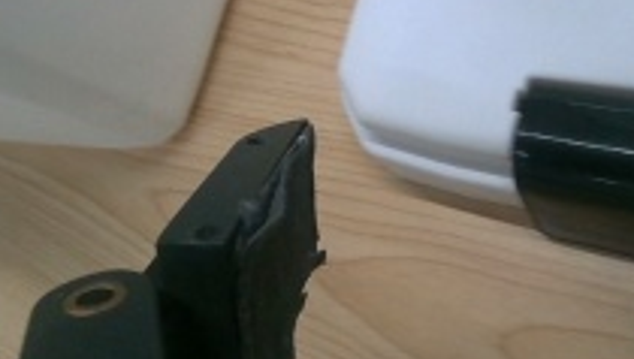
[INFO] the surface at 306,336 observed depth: 18.2 cm
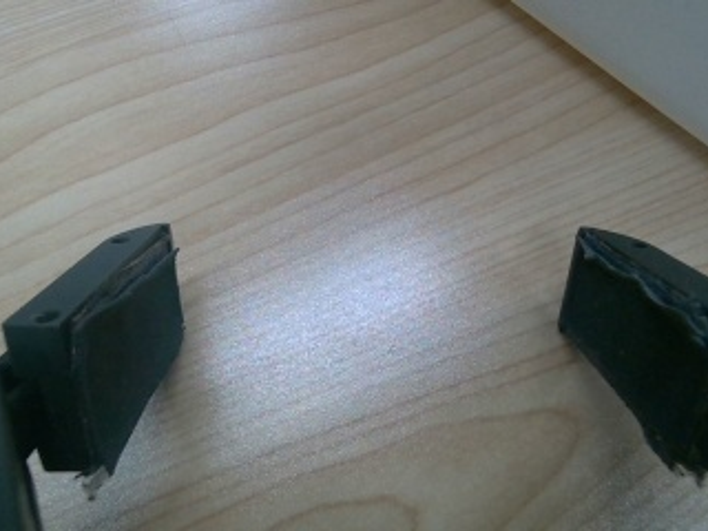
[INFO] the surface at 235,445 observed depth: 10.9 cm
